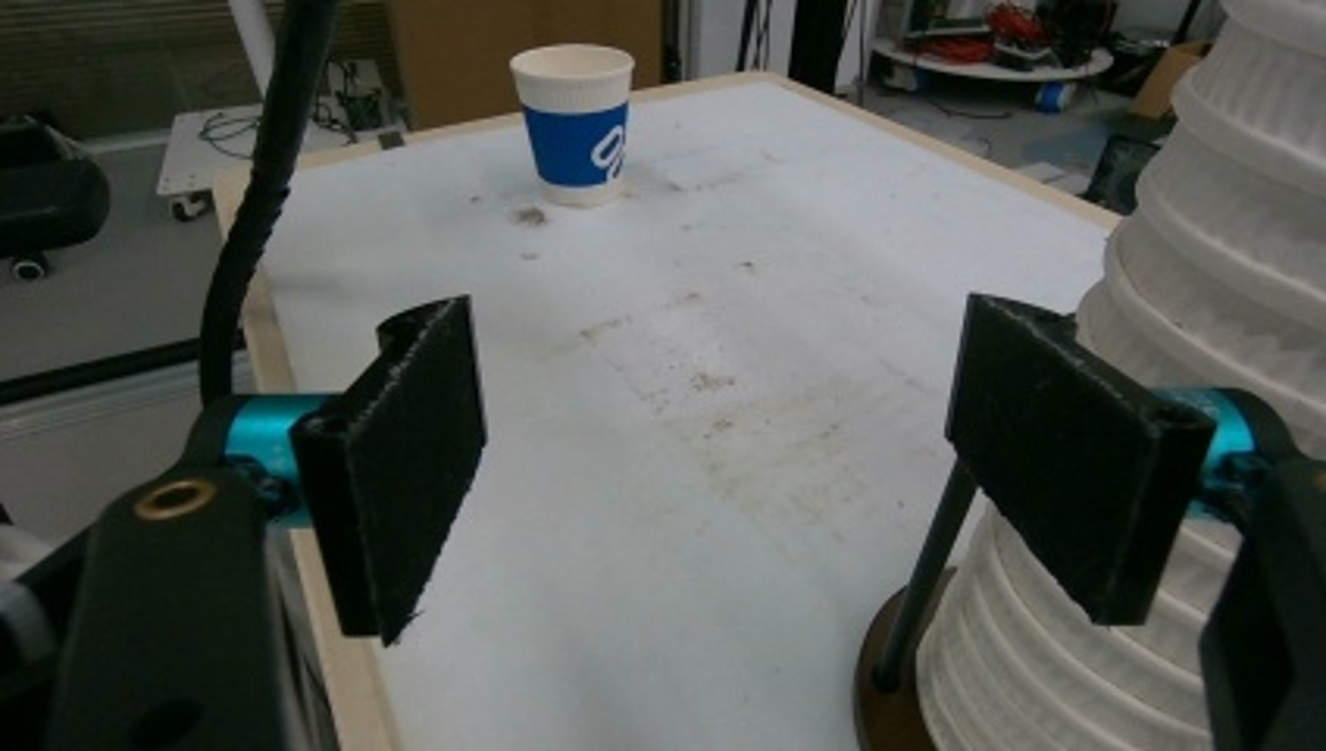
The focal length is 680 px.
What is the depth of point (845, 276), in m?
0.413
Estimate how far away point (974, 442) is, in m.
0.103
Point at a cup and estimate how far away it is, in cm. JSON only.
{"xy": [567, 89], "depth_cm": 42.5}
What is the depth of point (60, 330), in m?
1.558
